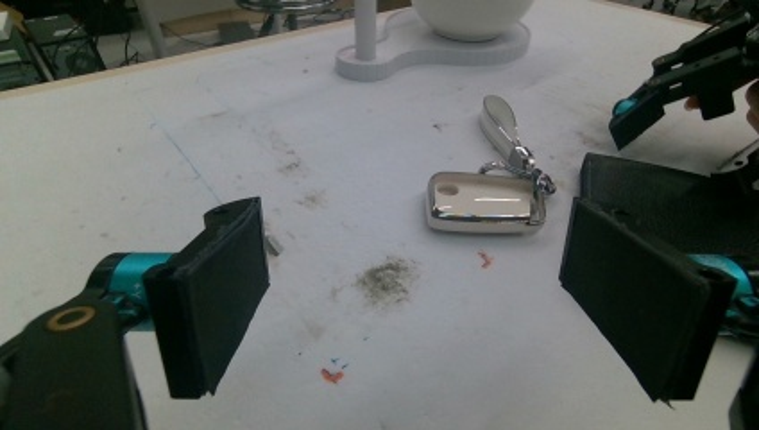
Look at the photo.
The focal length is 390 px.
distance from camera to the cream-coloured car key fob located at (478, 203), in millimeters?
I'd say 220mm.
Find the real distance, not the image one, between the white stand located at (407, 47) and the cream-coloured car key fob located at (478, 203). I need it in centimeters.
Around 24.7cm, point to point.
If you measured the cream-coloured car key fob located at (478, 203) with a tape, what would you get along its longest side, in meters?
I'd say 0.068m.
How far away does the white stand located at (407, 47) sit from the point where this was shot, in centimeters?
The depth is 40.0cm.
